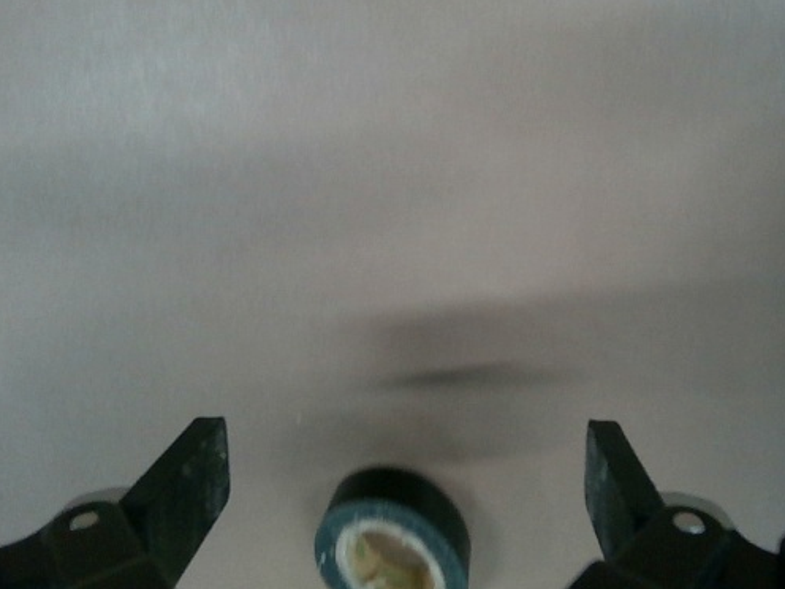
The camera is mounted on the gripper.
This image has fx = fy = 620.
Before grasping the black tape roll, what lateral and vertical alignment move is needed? 7 millimetres left / 45 millimetres down.
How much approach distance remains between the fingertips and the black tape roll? Roughly 34 millimetres.
